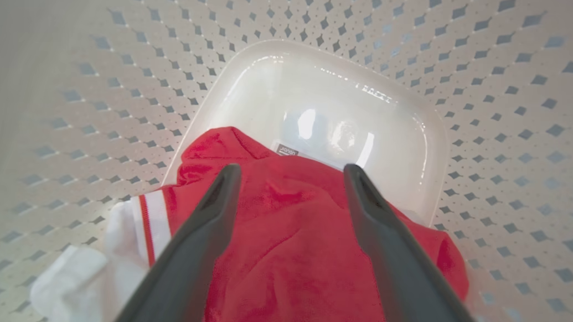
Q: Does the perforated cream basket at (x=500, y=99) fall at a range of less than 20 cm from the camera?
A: yes
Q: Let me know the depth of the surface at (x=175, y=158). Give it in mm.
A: From the viewpoint of this photo, the surface at (x=175, y=158) is 202 mm away.
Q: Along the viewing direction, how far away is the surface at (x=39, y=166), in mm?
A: The distance from the camera to the surface at (x=39, y=166) is 120 mm.
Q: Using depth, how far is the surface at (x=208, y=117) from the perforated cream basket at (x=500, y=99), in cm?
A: A string stretched from the surface at (x=208, y=117) to the perforated cream basket at (x=500, y=99) would measure 18.2 cm.
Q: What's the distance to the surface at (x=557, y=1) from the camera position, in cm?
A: The distance from the camera to the surface at (x=557, y=1) is 8.3 cm.
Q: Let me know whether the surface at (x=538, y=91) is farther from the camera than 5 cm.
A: yes
